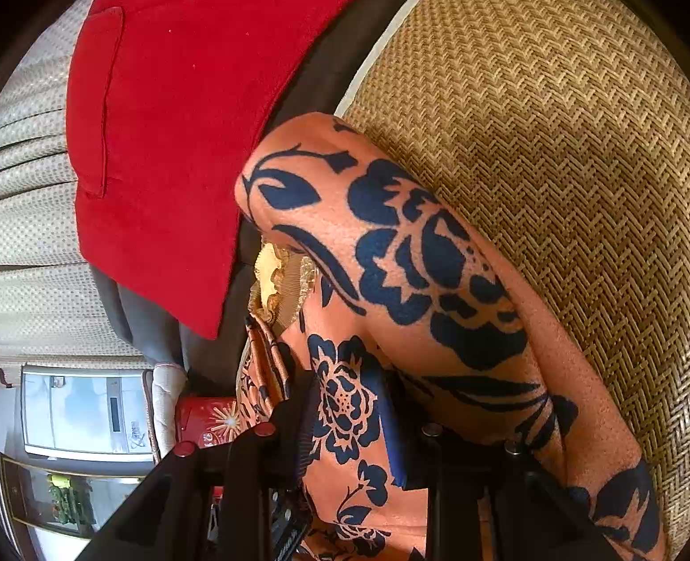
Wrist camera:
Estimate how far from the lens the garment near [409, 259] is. The depth is 8.9 centimetres.
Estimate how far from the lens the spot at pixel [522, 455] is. The depth is 5.7 centimetres.
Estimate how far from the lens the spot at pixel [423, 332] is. The depth is 8.7 centimetres.
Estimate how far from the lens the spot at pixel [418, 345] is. The depth is 8.9 centimetres.
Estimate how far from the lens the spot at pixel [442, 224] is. The depth is 8.9 centimetres.
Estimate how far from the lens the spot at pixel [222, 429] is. The depth is 66.9 centimetres.
